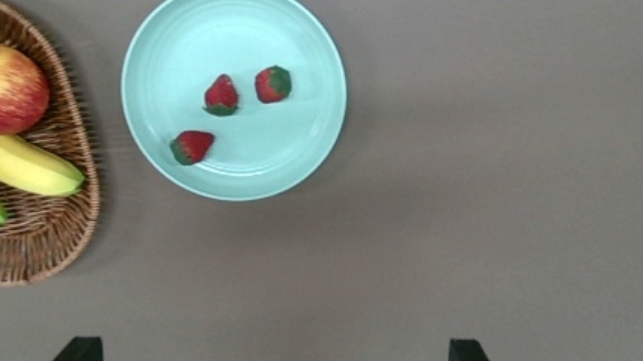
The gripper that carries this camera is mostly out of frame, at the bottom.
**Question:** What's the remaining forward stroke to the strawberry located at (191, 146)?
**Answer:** 36.4cm

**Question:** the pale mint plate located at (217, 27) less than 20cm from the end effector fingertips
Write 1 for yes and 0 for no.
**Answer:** 0

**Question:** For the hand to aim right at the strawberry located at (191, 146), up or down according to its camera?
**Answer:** up

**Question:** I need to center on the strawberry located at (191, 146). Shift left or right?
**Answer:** left

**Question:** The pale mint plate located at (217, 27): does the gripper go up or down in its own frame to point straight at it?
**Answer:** up

